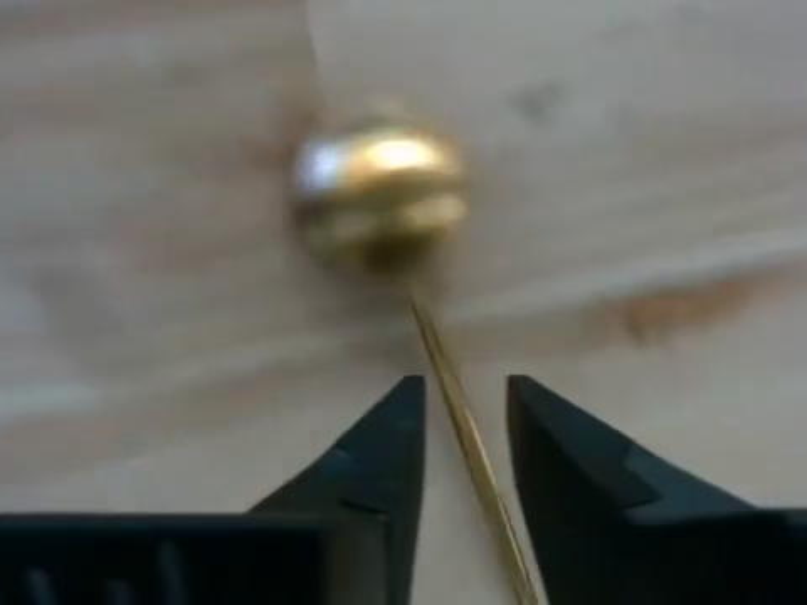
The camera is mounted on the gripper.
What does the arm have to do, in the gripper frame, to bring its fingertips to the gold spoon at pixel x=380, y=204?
0.7 in left, 1.4 in up and 0.8 in forward.
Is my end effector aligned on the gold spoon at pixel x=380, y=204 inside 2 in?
Yes.
